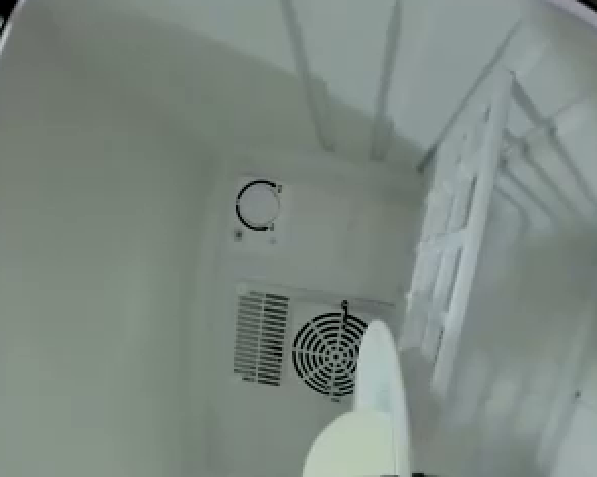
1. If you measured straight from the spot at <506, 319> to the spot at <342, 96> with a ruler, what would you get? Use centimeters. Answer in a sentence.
In the real scene, the spot at <506, 319> and the spot at <342, 96> are separated by 22.6 cm, point to point.
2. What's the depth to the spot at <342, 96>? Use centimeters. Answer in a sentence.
The z-distance from the camera to the spot at <342, 96> is 17.0 cm.
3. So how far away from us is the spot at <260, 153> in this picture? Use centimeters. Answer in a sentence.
The camera is separated from the spot at <260, 153> by 29.3 cm.
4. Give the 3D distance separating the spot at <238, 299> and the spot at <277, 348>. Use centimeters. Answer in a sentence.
The real-world distance between the spot at <238, 299> and the spot at <277, 348> is approximately 5.8 cm.
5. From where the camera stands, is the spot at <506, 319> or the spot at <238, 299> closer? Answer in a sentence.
Of the spot at <506, 319> and the spot at <238, 299>, the shallower in depth is the spot at <506, 319>.
